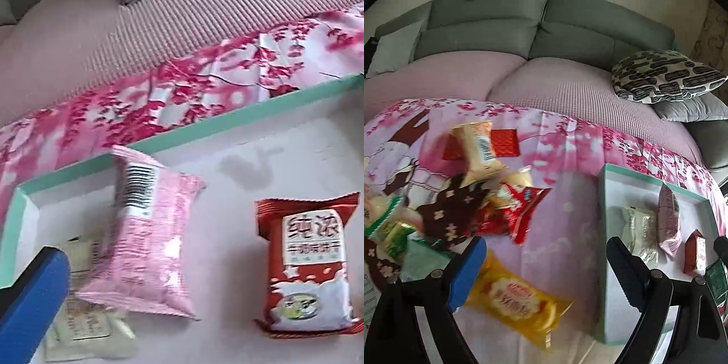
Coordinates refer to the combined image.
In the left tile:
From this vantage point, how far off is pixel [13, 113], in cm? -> About 43.7 centimetres.
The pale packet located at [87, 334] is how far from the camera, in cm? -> About 19.6 centimetres.
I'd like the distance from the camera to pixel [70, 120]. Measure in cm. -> About 36.7 centimetres.
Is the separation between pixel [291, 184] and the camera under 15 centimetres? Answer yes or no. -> No.
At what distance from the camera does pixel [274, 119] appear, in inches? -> About 10.3 inches.
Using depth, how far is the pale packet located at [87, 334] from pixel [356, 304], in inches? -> About 6.1 inches.
